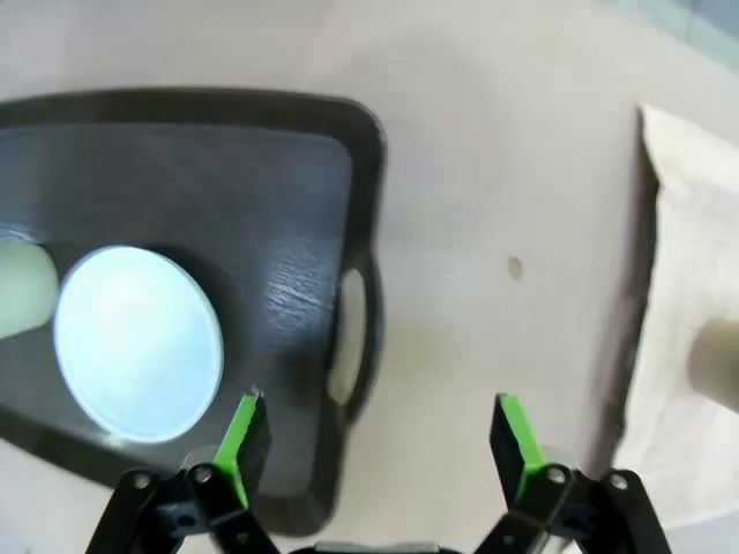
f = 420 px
**Question:** How far is pixel (577, 351) from me, looking through this camera? In m, please.
**Answer:** 0.279

**Question:** what depth is pixel (621, 278) at
In m, please.
**Answer:** 0.278

**Question:** I want to know how far pixel (76, 164) is from the camera. In m, please.
**Answer:** 0.256

**Question:** What depth would a depth sensor at the camera report for pixel (396, 139)? In m, please.
**Answer:** 0.267

**Question:** the depth at pixel (676, 83)? In m, please.
**Answer:** 0.272

